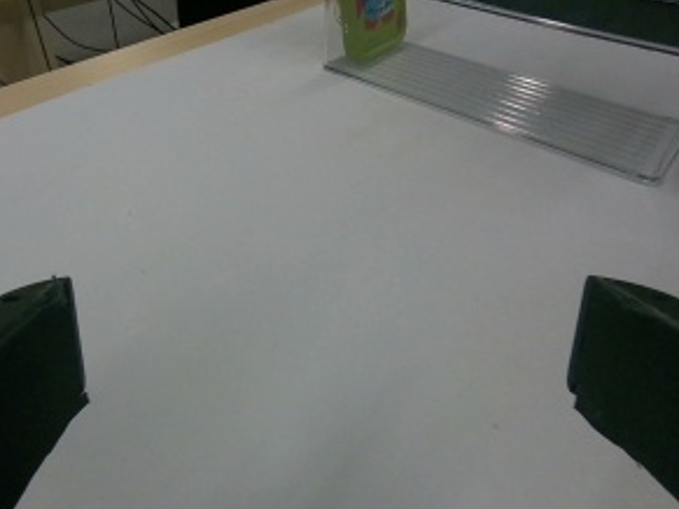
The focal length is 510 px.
Q1. Are the camera and pixel column 136, row 265 less than 20 centimetres apart?
Options: No | Yes
A1. No

Q2. Are the camera and pixel column 619, row 503 less than 9 centimetres apart?
Options: Yes | No
A2. No

Q3. Are the camera and pixel column 267, row 391 less than 15 centimetres apart?
Options: Yes | No
A3. No

Q4. Are the camera and pixel column 190, row 213 less than 19 centimetres apart?
Options: Yes | No
A4. No

Q5. Are the camera and pixel column 633, row 17 less than 50 centimetres apart?
Options: No | Yes
A5. Yes

Q6. Are the camera and pixel column 600, row 208 less than 20 centimetres apart?
Options: No | Yes
A6. No

Q7. Tell me the distance between the camera and pixel column 54, row 365.
Options: 7.3 centimetres | 3.9 centimetres | 13.8 centimetres | 26.1 centimetres
A7. 7.3 centimetres

